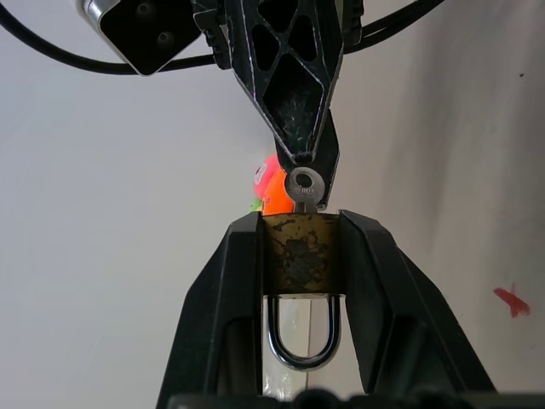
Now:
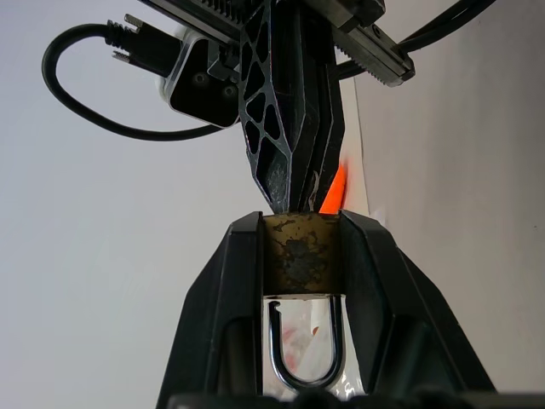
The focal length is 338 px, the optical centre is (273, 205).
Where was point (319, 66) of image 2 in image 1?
moved
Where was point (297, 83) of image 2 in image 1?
moved
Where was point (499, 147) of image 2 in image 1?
[429, 208]
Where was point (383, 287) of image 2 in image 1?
on the gripper
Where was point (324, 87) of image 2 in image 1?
moved
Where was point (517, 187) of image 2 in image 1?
[436, 251]
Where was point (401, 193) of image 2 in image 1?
hidden
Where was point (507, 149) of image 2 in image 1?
[435, 213]
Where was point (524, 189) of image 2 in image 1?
[441, 256]
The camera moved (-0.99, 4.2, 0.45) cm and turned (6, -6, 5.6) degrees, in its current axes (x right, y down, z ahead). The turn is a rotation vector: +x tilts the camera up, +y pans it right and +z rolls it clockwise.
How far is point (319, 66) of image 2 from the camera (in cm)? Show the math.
Same point in image 1: it moved, so can't triangulate
Estimated depth ≈ 10.2 cm
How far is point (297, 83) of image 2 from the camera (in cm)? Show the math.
Same point in image 1: it moved, so can't triangulate
Estimated depth ≈ 9.6 cm
